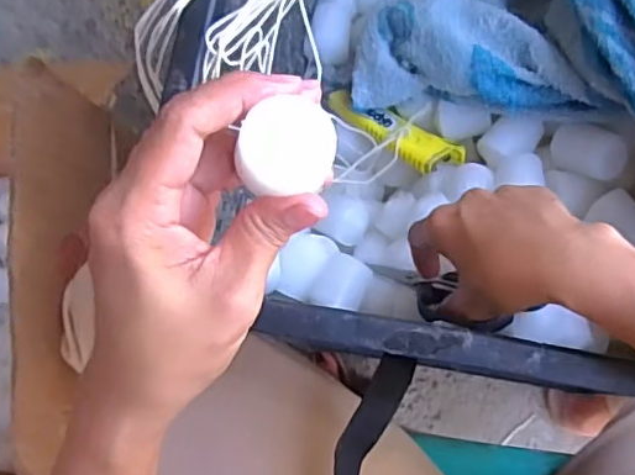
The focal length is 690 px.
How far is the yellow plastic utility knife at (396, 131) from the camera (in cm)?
57.3
